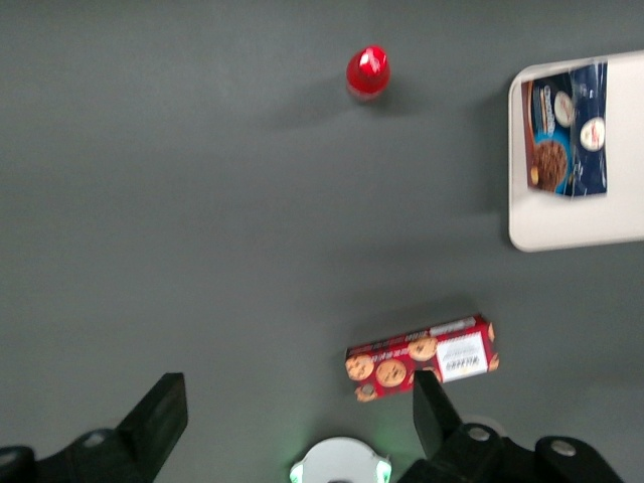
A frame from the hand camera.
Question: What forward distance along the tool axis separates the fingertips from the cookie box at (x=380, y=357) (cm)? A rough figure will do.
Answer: about 35 cm

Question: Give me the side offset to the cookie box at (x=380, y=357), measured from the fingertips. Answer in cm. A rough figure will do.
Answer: right 9 cm

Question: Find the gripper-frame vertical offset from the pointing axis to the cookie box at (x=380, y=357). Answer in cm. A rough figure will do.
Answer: down 16 cm

